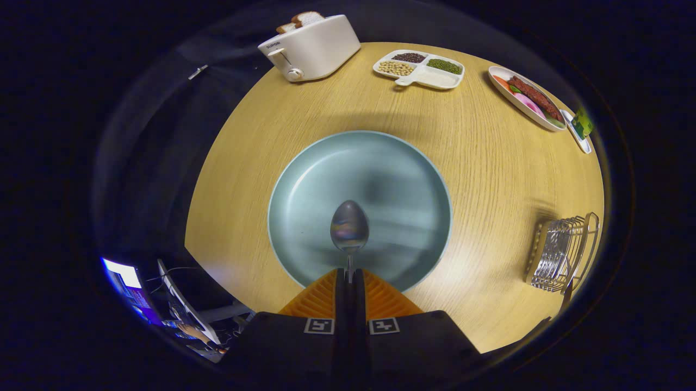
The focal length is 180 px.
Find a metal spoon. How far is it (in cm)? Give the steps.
Pixel: (349, 227)
Edges: (330, 233), (363, 246)
Size in the image = sqrt((363 - 330)**2 + (246 - 233)**2) = 35 px
Physical size ~ 3.1 cm
Depth = focal length * physical size / size in the image = 180 * 3.1 / 35 = 15.9 cm
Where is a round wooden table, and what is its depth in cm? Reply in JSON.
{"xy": [489, 174], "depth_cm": 16.8}
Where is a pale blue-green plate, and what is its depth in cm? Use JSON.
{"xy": [304, 179], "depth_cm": 21.5}
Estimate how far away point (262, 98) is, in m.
0.332
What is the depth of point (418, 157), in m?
0.172
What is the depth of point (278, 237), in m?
0.198
